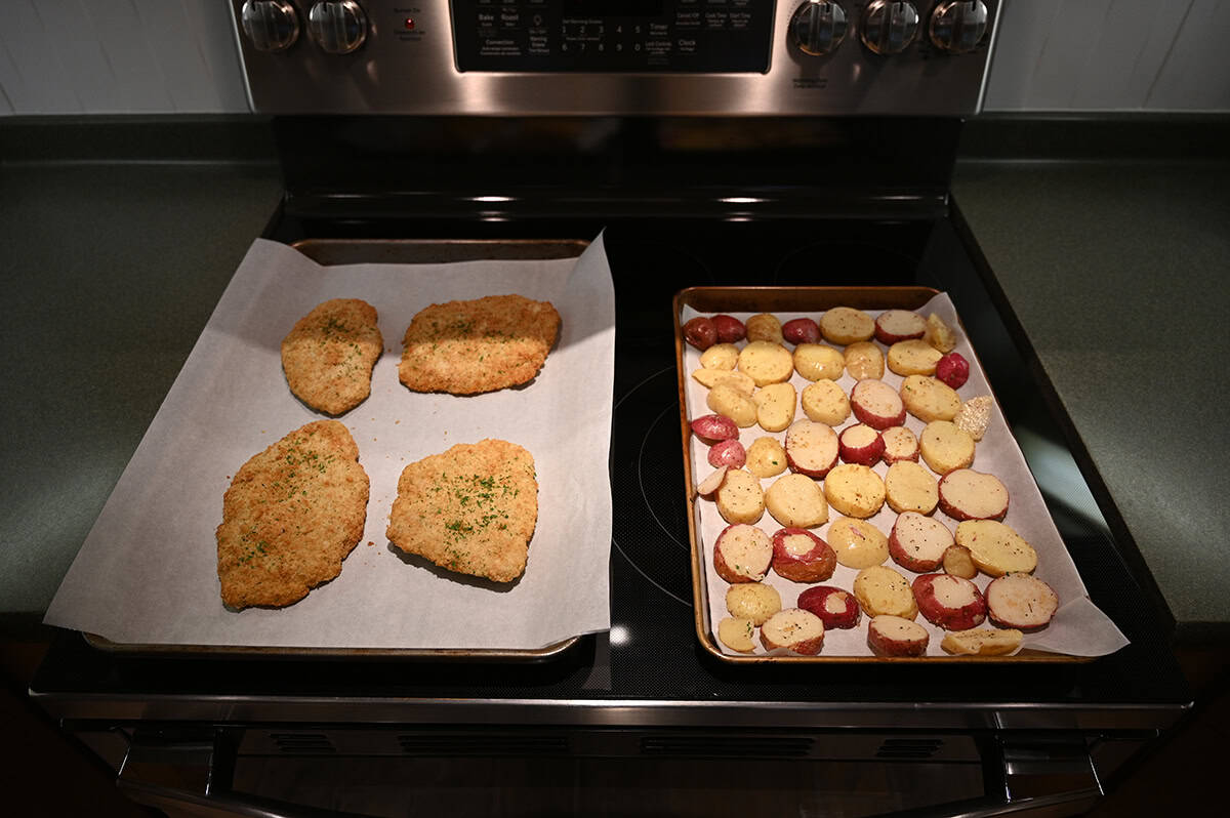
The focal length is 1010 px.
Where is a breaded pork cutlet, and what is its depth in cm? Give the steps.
Position in the image: (291, 517)
Edge pixels: (235, 608), (345, 428)
Apparent size = sqrt((345 - 235)^2 + (608 - 428)^2) = 211 px
Real size ≈ 15.2 cm
Distance = focal length * real size / apparent size = 1010 * 15.2 / 211 = 72.8 cm
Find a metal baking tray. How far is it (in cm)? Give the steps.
Position in the image: (381, 257)
Edge pixels: (303, 656), (459, 239)
Apparent size = sqrt((459 - 303)^2 + (656 - 239)^2) = 445 px
Real size ≈ 40.9 cm
Distance = focal length * real size / apparent size = 1010 * 40.9 / 445 = 92.8 cm
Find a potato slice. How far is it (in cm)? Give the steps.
Position in the image: (996, 547)
Edge pixels: (957, 528), (1035, 567)
Apparent size = sqrt((1035 - 957)^2 + (567 - 528)^2) = 87 px
Real size ≈ 5.9 cm
Distance = focal length * real size / apparent size = 1010 * 5.9 / 87 = 68.5 cm
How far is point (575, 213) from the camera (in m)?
0.953
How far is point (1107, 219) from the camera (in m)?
0.932
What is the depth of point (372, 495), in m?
0.756
